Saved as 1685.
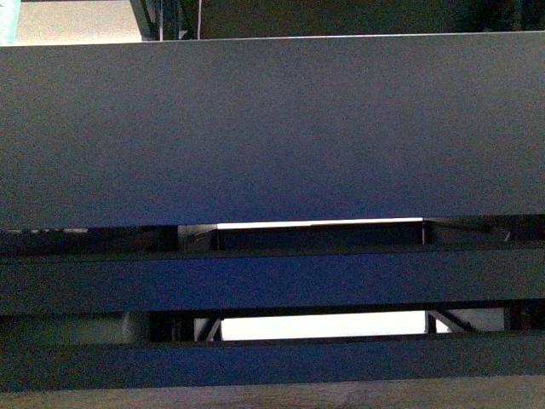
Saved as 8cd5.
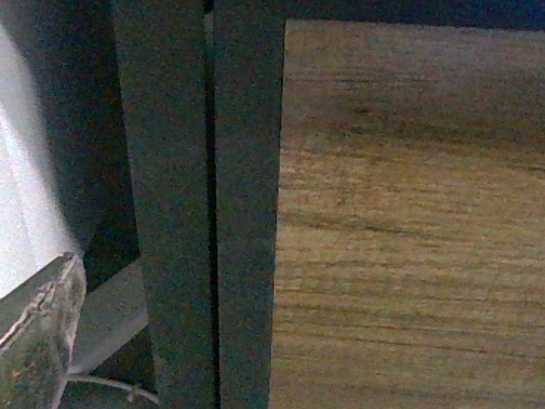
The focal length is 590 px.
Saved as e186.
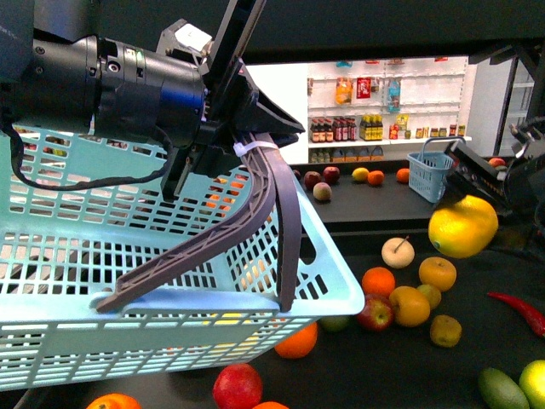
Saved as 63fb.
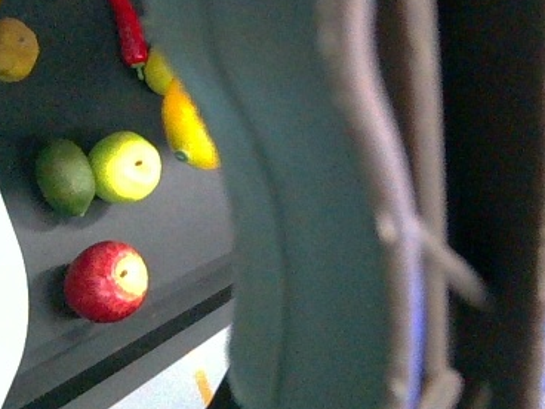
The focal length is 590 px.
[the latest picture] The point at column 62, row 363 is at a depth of 0.56 m.
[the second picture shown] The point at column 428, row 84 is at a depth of 0.23 m.
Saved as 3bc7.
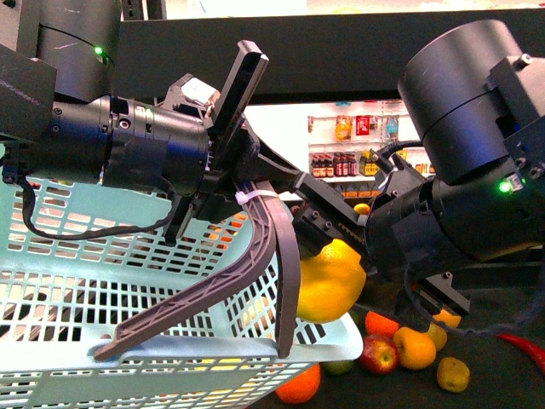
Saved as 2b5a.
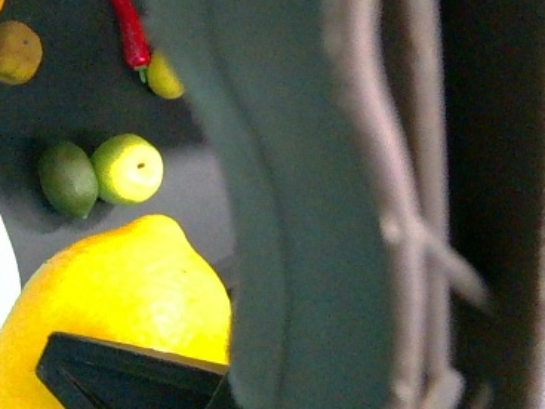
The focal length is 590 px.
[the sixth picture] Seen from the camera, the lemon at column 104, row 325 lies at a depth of 0.13 m.
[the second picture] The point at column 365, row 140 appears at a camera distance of 0.25 m.
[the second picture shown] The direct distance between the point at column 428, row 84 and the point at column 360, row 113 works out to 0.03 m.
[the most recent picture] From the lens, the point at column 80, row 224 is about 0.61 m away.
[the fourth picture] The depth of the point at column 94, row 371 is 0.58 m.
